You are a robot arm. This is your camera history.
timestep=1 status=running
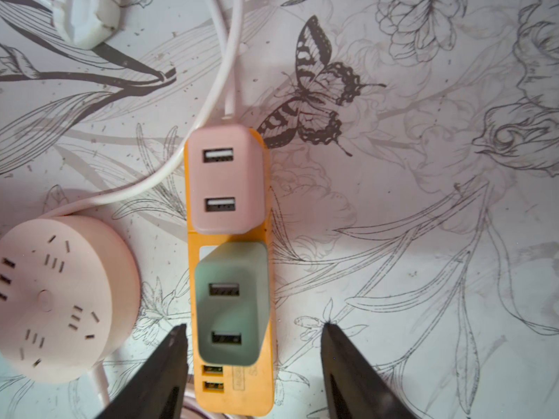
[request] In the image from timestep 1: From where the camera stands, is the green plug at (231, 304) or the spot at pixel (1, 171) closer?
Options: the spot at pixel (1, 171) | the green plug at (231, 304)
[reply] the green plug at (231, 304)
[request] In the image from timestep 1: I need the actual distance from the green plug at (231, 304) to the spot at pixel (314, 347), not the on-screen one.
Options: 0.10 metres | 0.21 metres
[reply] 0.10 metres
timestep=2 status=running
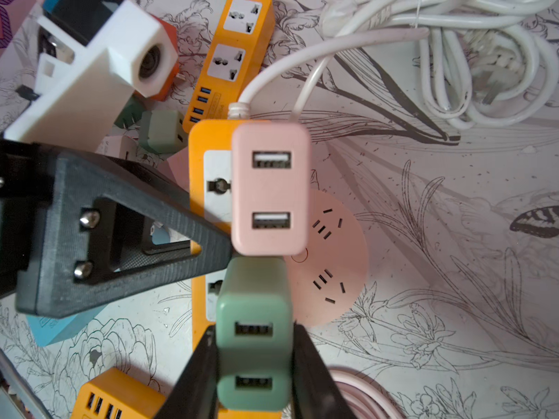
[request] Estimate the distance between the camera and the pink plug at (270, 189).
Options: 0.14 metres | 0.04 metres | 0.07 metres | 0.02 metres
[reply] 0.07 metres
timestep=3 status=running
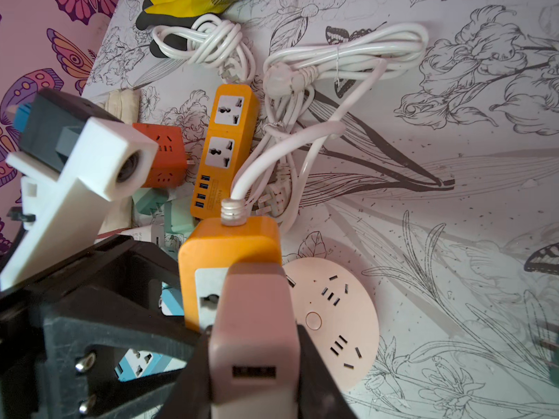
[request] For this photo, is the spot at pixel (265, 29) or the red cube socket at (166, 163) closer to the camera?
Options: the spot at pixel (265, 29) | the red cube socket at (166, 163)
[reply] the red cube socket at (166, 163)
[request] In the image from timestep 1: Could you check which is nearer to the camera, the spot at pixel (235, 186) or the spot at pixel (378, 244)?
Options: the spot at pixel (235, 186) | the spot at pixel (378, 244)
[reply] the spot at pixel (235, 186)
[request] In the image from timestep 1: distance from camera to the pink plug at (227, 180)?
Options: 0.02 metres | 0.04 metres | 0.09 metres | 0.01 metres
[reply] 0.09 metres
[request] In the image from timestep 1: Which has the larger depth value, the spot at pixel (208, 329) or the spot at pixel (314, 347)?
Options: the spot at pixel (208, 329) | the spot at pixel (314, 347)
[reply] the spot at pixel (314, 347)
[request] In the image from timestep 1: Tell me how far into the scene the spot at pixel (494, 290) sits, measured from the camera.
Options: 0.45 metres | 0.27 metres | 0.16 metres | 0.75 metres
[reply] 0.16 metres
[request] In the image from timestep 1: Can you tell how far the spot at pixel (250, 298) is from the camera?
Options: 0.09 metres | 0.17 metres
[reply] 0.09 metres
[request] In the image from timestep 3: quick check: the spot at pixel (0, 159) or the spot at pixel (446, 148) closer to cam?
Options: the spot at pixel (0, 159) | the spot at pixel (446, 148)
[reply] the spot at pixel (446, 148)
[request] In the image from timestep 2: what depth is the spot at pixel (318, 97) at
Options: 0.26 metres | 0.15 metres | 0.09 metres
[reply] 0.26 metres
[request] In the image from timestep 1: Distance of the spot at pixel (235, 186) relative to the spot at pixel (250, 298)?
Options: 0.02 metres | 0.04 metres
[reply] 0.04 metres
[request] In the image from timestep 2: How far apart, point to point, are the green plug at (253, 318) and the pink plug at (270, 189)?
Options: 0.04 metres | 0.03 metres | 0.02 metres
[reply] 0.04 metres
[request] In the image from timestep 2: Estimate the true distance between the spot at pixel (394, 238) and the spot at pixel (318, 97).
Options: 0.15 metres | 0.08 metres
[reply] 0.15 metres
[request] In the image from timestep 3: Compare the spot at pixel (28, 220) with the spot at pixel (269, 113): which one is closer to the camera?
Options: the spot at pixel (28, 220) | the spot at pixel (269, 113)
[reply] the spot at pixel (28, 220)
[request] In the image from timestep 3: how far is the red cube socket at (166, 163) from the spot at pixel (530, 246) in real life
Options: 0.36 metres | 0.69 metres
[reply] 0.36 metres
